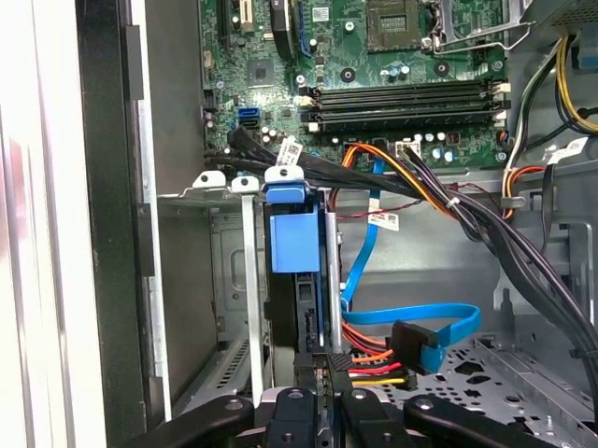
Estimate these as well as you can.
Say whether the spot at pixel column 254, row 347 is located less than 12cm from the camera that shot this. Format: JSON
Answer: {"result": false}
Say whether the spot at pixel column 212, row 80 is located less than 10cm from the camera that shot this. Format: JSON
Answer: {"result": false}
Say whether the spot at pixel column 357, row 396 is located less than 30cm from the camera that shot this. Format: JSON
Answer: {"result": true}
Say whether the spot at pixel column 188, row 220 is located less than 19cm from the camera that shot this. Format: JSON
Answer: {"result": false}
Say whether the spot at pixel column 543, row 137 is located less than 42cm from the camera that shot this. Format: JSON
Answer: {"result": true}
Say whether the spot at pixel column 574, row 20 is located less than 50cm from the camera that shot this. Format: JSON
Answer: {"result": true}
